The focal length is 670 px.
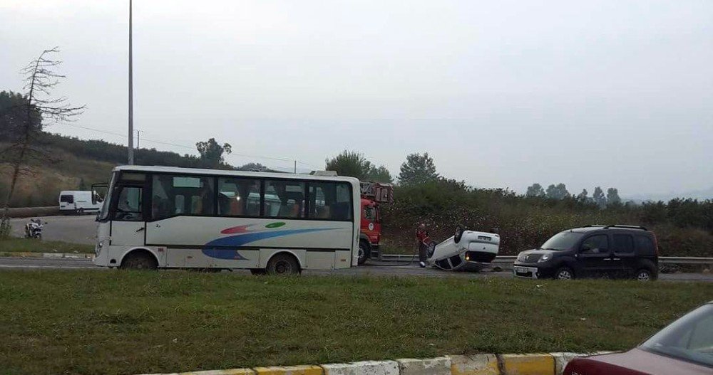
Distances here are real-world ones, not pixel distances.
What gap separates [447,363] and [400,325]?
5.05 ft

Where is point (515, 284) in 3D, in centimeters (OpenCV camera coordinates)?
(333, 205, 1412)

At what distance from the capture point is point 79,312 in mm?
8609

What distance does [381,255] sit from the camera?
29.5m

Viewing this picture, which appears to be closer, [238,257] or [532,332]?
[532,332]

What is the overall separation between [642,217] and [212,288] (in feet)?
121

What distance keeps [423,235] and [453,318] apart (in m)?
18.8

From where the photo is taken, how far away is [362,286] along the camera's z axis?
1273cm

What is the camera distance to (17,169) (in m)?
28.4

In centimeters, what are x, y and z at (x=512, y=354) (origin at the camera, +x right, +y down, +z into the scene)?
(187, 201, 808)

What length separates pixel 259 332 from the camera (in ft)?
26.9

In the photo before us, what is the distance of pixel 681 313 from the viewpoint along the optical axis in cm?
1143

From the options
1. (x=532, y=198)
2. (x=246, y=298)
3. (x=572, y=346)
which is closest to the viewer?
(x=572, y=346)

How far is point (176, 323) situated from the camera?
8.36m

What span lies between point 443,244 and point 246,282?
516 inches

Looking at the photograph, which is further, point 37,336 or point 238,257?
point 238,257

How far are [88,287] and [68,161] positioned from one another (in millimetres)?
67955

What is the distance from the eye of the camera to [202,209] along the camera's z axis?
55.6 feet

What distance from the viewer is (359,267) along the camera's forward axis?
2528cm

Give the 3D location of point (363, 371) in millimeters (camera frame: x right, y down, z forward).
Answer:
(71, 1949, 7098)

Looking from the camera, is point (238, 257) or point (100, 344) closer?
point (100, 344)

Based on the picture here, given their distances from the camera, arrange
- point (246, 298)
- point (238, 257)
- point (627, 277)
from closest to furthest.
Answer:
point (246, 298) < point (238, 257) < point (627, 277)

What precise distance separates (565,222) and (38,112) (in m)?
27.8
